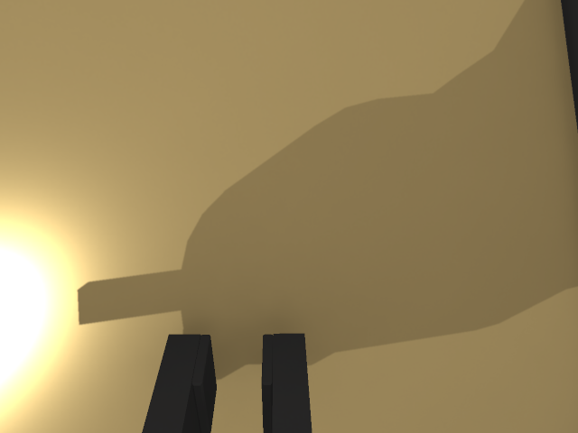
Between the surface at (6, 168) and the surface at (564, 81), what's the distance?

around 5.2 inches

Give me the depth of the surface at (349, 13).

around 3.7 inches

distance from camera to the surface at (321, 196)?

around 4.2 inches

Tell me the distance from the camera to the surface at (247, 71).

around 3.7 inches

